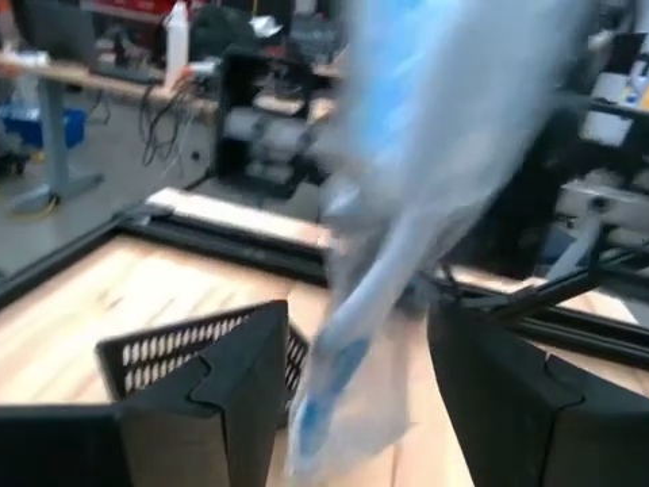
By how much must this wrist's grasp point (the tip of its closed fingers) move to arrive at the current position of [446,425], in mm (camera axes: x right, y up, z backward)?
(99, -142, -278)

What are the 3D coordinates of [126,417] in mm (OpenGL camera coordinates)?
(-17, -15, -36)

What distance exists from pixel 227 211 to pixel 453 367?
0.633 meters

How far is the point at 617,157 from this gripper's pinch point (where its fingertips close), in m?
0.108

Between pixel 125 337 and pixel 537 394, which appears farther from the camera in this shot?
pixel 125 337

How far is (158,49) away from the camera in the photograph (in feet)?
7.591

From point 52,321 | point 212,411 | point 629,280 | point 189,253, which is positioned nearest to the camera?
point 212,411

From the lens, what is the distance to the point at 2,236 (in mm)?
2079

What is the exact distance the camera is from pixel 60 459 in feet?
0.116

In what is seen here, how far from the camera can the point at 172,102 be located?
76.24 inches

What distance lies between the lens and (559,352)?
518 mm

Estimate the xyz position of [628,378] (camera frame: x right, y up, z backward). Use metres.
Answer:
(0.348, -0.154, -0.498)

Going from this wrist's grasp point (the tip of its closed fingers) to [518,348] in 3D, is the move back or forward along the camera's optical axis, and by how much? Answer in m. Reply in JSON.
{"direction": "back", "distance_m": 0.033}

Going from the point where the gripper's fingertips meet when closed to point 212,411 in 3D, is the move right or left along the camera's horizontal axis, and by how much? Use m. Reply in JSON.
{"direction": "left", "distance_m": 0.024}

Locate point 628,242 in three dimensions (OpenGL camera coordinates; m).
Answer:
(0.108, 0.000, -0.155)

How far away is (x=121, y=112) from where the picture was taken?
159.90 inches

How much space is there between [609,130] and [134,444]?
164 mm

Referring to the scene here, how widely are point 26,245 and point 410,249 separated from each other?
2428 mm

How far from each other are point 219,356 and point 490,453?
51 millimetres

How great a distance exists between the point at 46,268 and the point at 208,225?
0.212 metres

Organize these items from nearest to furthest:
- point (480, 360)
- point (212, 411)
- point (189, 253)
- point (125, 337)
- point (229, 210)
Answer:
point (212, 411) < point (480, 360) < point (125, 337) < point (189, 253) < point (229, 210)

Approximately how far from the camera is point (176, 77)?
85.06 inches

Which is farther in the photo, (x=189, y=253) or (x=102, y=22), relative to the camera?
(x=102, y=22)

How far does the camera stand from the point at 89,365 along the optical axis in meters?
0.377

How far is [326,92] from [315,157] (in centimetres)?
2.6

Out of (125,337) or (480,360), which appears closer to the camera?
(480,360)

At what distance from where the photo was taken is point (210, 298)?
497 mm
